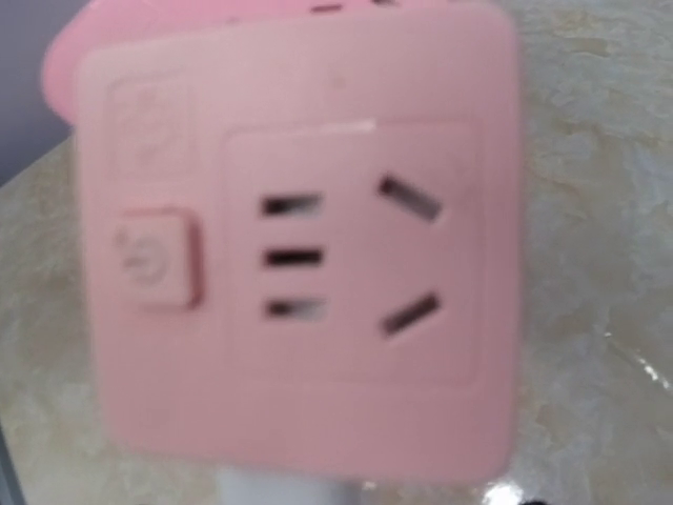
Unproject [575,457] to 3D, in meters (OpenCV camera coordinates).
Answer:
(0.108, 0.090, 0.216)

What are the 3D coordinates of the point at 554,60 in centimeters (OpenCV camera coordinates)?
(17.7, -15.2, 39.3)

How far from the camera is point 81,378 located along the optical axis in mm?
309

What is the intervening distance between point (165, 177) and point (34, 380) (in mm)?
318

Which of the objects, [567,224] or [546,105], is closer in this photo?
[567,224]

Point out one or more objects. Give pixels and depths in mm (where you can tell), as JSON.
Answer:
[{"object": "pink cube socket", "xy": [296, 254], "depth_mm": 66}, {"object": "white plug", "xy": [282, 490]}]

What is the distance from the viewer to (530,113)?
360 millimetres

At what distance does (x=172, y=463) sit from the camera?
261mm

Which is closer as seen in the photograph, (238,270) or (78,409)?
(238,270)

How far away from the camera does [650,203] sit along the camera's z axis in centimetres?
28.9

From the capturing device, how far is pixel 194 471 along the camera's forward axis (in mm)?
255

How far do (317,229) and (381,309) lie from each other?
0.012 metres

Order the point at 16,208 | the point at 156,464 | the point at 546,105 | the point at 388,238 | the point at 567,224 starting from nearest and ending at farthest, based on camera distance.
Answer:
1. the point at 388,238
2. the point at 156,464
3. the point at 567,224
4. the point at 546,105
5. the point at 16,208

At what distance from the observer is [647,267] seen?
264 millimetres

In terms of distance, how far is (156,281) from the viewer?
0.066 metres

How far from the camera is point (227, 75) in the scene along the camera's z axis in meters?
0.062
